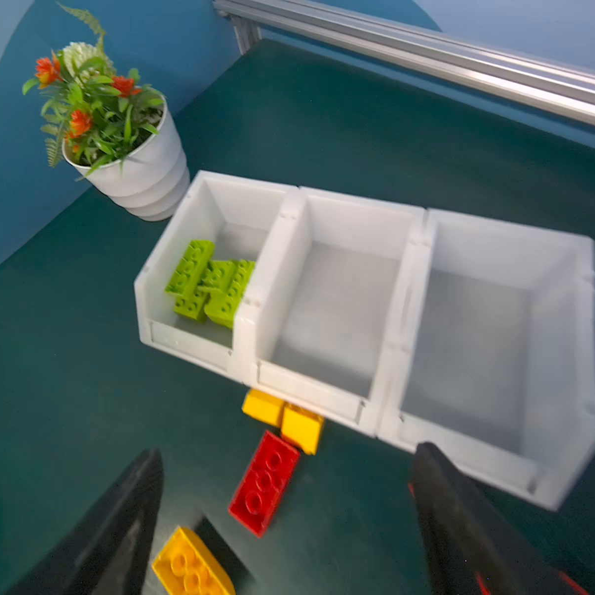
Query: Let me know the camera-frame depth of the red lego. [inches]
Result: around 11.0 inches
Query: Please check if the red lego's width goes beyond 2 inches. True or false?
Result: false
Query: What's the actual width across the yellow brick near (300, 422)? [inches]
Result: around 1.3 inches
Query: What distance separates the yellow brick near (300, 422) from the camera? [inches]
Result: around 11.3 inches
